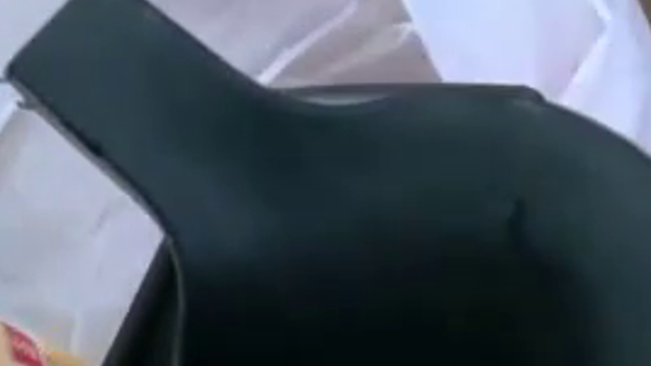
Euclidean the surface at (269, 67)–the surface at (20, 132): 3 inches
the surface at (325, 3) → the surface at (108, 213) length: 4 inches
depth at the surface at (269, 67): 11 inches
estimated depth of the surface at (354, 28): 11 inches
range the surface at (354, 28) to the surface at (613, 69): 5 inches
